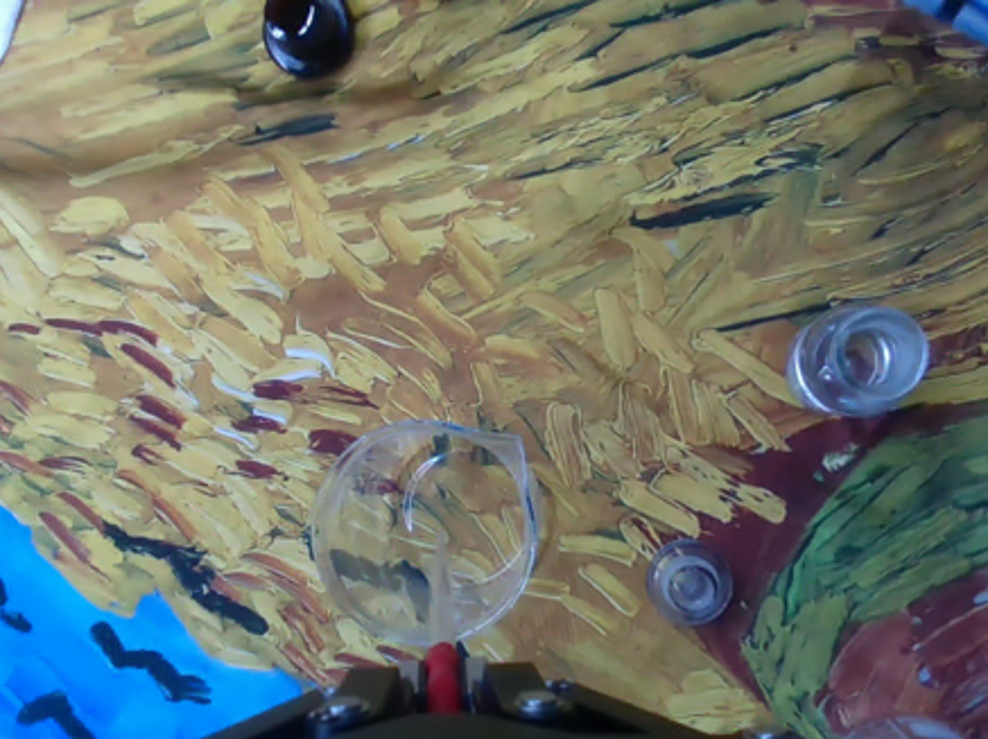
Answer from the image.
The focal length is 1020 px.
Input: the smaller vial located at (690,584) vs the small vial located at (862,351), which is further away
Output: the smaller vial
Input: How far does the smaller vial located at (690,584) sit from the small vial located at (862,351), in mm?
Output: approximately 134 millimeters
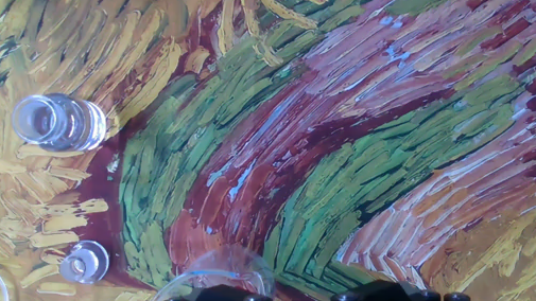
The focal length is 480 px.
Input: the small vial located at (57,121) vs the smaller vial located at (84,267), which is further away
Output: the smaller vial
Input: How far does the smaller vial located at (84,267) sit from the small vial located at (57,121), in mm?
Output: approximately 133 millimeters
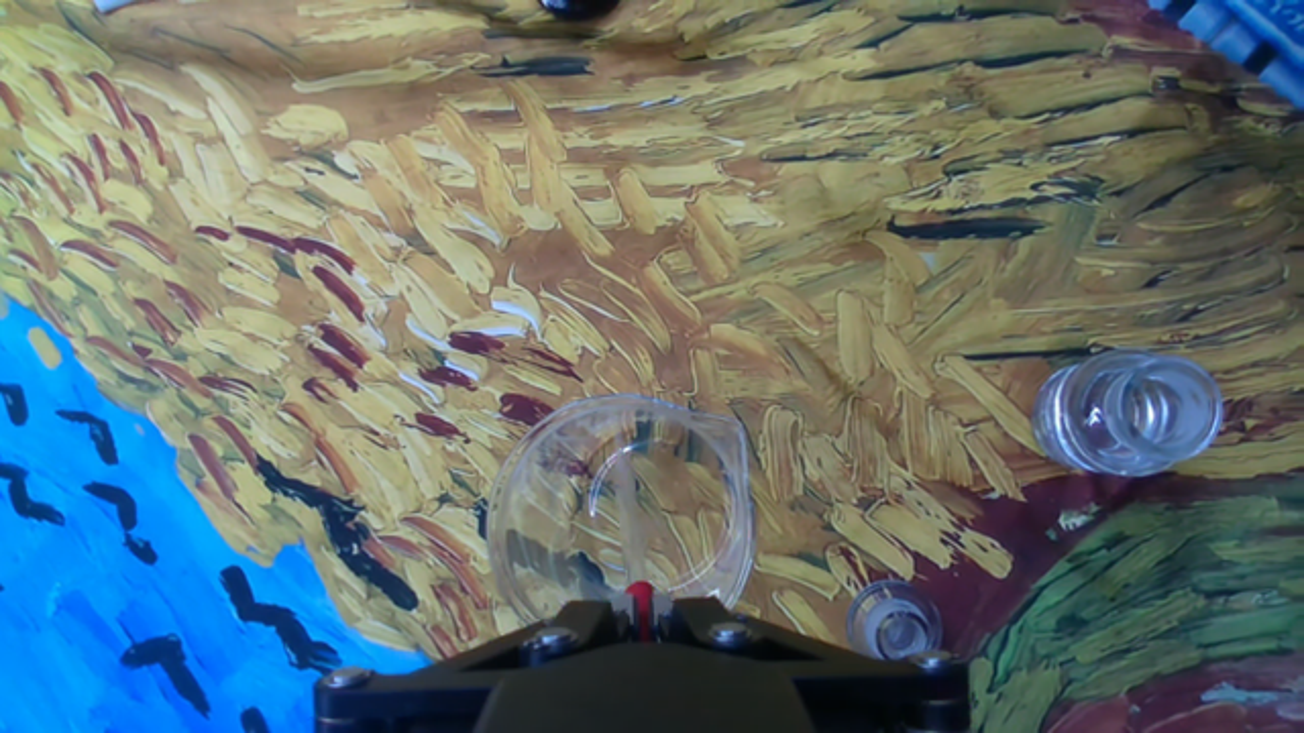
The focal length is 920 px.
Input: the smaller bottle located at (1129,406) vs the smaller vial located at (893,619), which is further away
Output: the smaller vial
Input: How far does the smaller vial located at (893,619) sit from the smaller bottle located at (1129,406), in mm?
Output: approximately 126 millimeters
